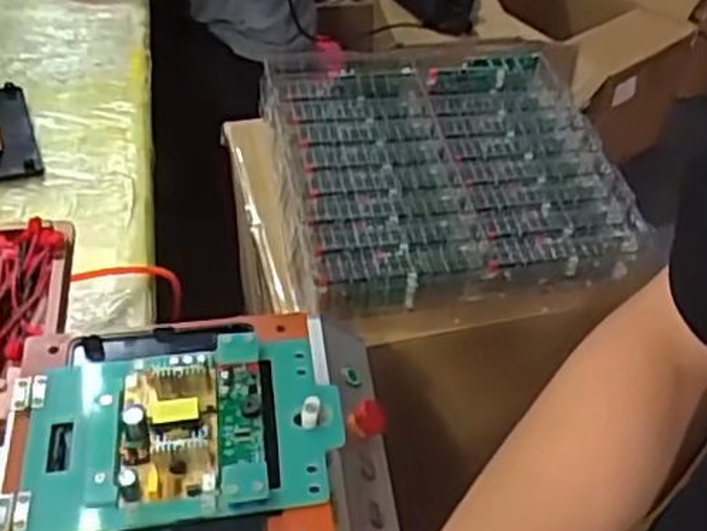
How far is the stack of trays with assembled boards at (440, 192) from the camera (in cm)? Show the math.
Endpoints: (290, 242), (665, 242)
True span ≈ 42.7 cm
Span in pixels = 665 - 290 = 375 px
Focal length ≈ 840 px
Depth = focal length * true span / span in pixels = 840 * 42.7 / 375 = 95.6 cm
